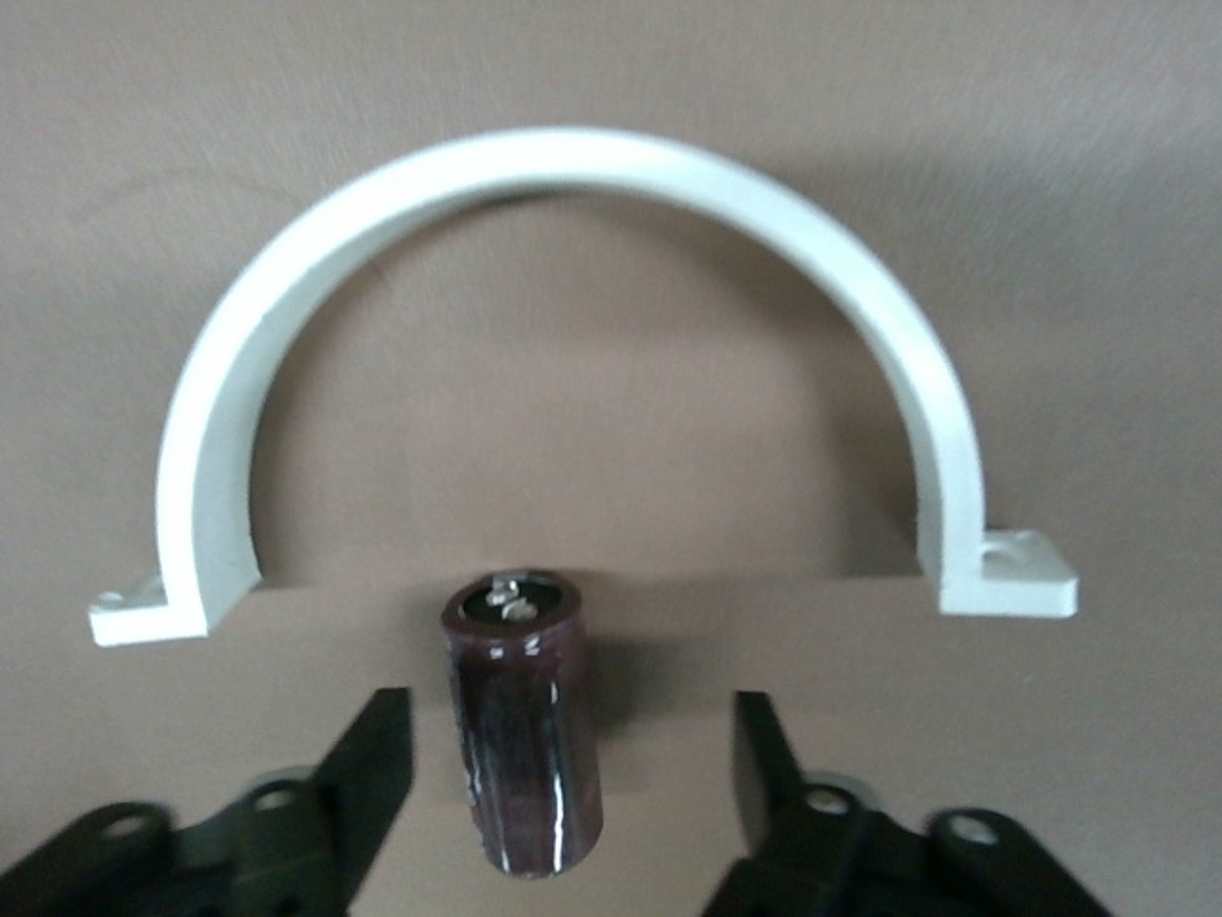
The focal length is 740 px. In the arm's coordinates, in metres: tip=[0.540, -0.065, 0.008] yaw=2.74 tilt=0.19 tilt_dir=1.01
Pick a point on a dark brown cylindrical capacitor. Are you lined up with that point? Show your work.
Dark brown cylindrical capacitor: at (520, 654)
Where the gripper would land: (570, 746)
Gap right in the image ≈ -0.007 m
Gap up in the image ≈ 0.031 m
Image right, in the arm's axes = (cos(yaw), sin(yaw)) = (cos(2.74), sin(2.74)) = (-0.920, 0.391)
Image up, in the arm's axes = (-sin(yaw), cos(yaw)) = (-0.391, -0.920)
Move = gap right · image right + gap up · image up = -0.007 · (-0.920, 0.391) + 0.031 · (-0.391, -0.920) = (-0.006, -0.031) m
Target = tip + move = (0.540, -0.065) + (-0.006, -0.031) = (0.534, -0.096) m
Distance to move = √((-0.006)² + (-0.031)²) = 0.032 m
Lined up (within 0.02 m)? 0.032 ≥ 0.02, so no
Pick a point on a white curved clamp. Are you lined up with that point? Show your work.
White curved clamp: at (982, 572)
Where the gripper would land: (570, 746)
Gap right in the image ≈ 0.082 m
Gap up in the image ≈ 0.045 m
Image right, in the arm's axes = (cos(yaw), sin(yaw)) = (cos(2.74), sin(2.74)) = (-0.920, 0.391)
Image up, in the arm's axes = (-sin(yaw), cos(yaw)) = (-0.391, -0.920)
Move = gap right · image right + gap up · image up = 0.082 · (-0.920, 0.391) + 0.045 · (-0.391, -0.920) = (-0.093, -0.009) m
Target = tip + move = (0.540, -0.065) + (-0.093, -0.009) = (0.447, -0.074) m
Distance to move = √((-0.093)² + (-0.009)²) = 0.093 m
Lined up (within 0.02 m)? 0.093 ≥ 0.02, so no
